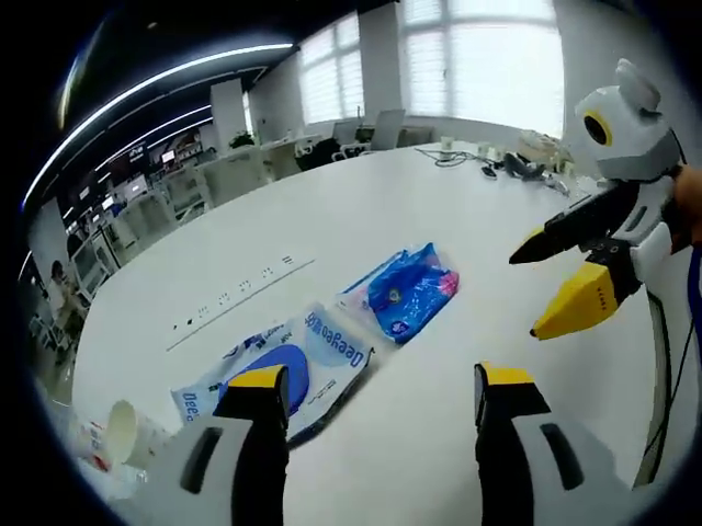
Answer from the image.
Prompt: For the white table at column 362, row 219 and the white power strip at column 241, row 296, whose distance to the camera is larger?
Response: The white table

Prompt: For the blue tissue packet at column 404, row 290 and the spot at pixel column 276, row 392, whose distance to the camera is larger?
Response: The blue tissue packet at column 404, row 290

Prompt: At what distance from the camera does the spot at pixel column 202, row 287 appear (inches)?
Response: ~13.1 in

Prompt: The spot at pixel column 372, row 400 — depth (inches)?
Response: ~7.5 in

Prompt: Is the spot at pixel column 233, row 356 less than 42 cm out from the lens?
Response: Yep

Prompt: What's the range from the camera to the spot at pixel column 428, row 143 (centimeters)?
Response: ~208.9 cm

